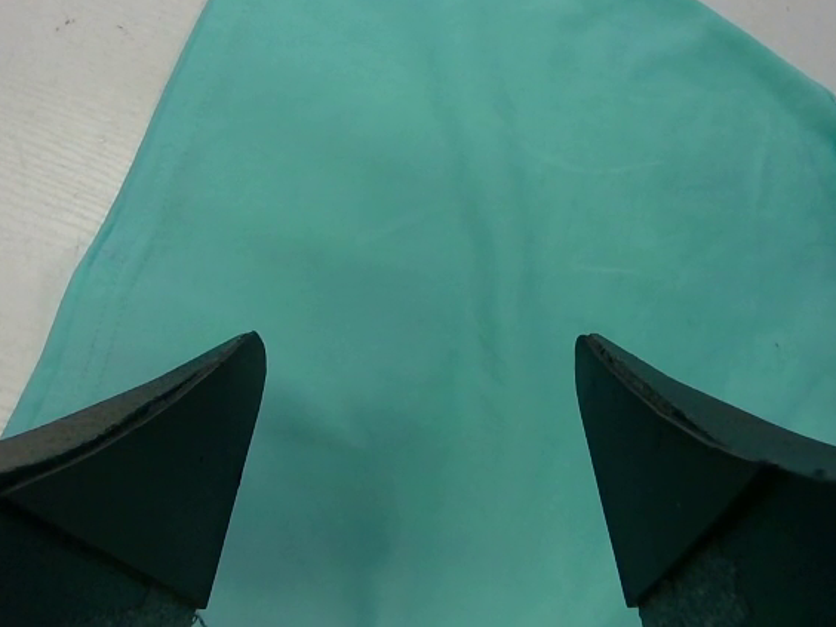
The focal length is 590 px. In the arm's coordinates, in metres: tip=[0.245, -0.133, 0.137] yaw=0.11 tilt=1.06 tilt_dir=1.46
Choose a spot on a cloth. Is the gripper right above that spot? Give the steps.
Cloth: at (448, 146)
Where the gripper would land: (332, 347)
Gap right in the image ≈ 0.052 m
Gap up in the image ≈ 0.100 m
Image right, in the arm's axes = (cos(yaw), sin(yaw)) = (cos(0.11), sin(0.11)) = (0.994, 0.110)
Image up, in the arm's axes = (-sin(yaw), cos(yaw)) = (-0.110, 0.994)
Move = gap right × image right + gap up × image up = 0.052 × (0.994, 0.110) + 0.100 × (-0.110, 0.994) = (0.041, 0.105) m
Goal = tip + move = (0.245, -0.133) + (0.041, 0.105) = (0.286, -0.028) m
Length of the move = √(0.041² + 0.105²) = 0.113 m
Lined up (within 0.02 m)? 0.113 ≥ 0.02, so no
